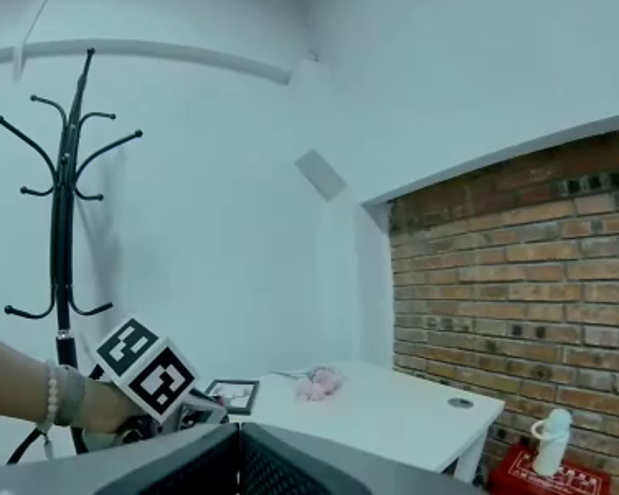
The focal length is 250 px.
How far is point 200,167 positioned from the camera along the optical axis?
2.844 ft

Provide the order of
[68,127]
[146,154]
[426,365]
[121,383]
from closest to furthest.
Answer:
[121,383] < [68,127] < [146,154] < [426,365]

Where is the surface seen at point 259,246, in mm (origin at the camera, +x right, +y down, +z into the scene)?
(-185, -6, 940)

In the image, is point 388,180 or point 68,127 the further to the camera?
point 388,180

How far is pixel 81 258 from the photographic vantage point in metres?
0.58

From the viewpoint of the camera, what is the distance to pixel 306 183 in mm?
1124

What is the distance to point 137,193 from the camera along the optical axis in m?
0.72

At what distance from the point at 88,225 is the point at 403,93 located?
1.18 meters

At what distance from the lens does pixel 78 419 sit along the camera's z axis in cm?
12.3

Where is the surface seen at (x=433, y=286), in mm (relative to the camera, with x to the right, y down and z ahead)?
(477, 132, 945)

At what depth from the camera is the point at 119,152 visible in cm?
71.0

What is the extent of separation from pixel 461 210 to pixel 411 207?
20.9cm

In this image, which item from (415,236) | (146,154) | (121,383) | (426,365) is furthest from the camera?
(415,236)

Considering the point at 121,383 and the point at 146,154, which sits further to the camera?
the point at 146,154

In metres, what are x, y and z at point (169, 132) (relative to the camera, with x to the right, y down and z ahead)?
(-0.493, -0.454, 0.824)

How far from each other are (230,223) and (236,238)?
0.06 metres

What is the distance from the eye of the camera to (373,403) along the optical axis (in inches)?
22.01

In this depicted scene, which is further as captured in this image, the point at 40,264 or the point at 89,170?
the point at 89,170

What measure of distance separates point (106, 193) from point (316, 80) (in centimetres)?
99.4

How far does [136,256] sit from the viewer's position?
0.68 meters

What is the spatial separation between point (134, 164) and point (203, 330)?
0.64m

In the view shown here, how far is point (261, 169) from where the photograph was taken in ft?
3.31

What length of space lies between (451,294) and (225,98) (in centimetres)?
116.9
